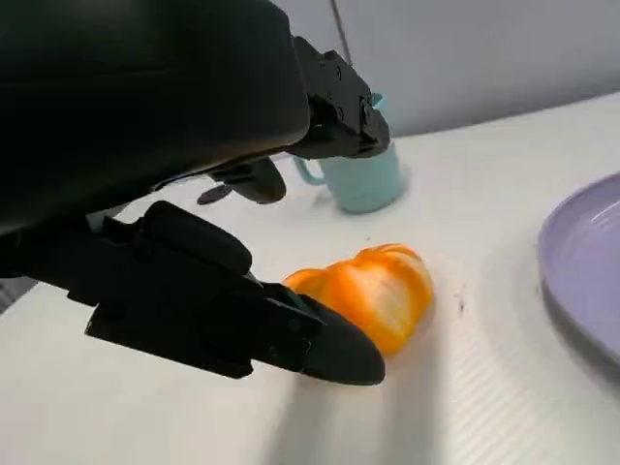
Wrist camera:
Query: Which one is closer to the lens, pixel (349, 254) or pixel (448, 142), in this image?
Result: Pixel (349, 254)
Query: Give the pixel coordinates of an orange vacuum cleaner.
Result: Not in frame
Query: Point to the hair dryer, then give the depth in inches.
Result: No hair dryer in this image
Query: Find the teal cup and give the pixel.
Result: (357, 178)
